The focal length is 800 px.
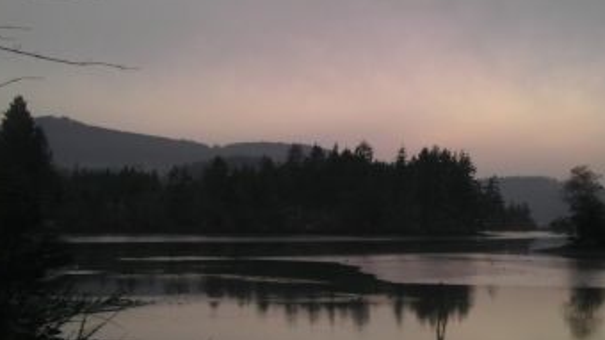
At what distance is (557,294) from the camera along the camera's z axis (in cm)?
3892

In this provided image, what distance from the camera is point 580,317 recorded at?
30286mm

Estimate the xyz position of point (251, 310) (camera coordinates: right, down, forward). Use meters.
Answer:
(-1.95, 5.46, 31.54)

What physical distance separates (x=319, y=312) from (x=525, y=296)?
41.0 ft

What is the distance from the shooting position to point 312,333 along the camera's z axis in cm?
2607

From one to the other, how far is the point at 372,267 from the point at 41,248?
53313 mm

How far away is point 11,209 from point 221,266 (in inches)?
2132

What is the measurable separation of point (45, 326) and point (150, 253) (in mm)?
70246

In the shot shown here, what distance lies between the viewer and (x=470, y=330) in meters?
27.3

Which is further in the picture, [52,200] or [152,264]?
[152,264]

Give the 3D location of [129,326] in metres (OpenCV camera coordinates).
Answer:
(-5.70, 5.15, 26.94)

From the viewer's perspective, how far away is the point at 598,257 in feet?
238

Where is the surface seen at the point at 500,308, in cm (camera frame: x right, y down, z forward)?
(823, 575, 3308)

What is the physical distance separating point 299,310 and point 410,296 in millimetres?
7144

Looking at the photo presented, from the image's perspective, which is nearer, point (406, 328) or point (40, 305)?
point (40, 305)

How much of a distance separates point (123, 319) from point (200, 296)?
876cm

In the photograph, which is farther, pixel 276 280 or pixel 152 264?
pixel 152 264

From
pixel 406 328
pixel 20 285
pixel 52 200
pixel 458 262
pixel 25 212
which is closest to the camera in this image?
pixel 20 285

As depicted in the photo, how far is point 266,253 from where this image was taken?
74.6 m

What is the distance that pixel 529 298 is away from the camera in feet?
123

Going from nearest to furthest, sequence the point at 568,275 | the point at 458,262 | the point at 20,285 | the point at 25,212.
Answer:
the point at 20,285 < the point at 25,212 < the point at 568,275 < the point at 458,262

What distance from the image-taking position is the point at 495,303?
34952 mm

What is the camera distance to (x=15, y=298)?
2738 mm
